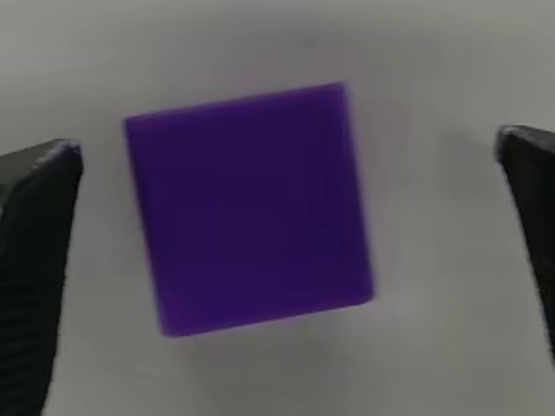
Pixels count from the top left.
From where the picture was taken, the purple block is about 10 centimetres away.
The purple block is roughly 3 centimetres across.
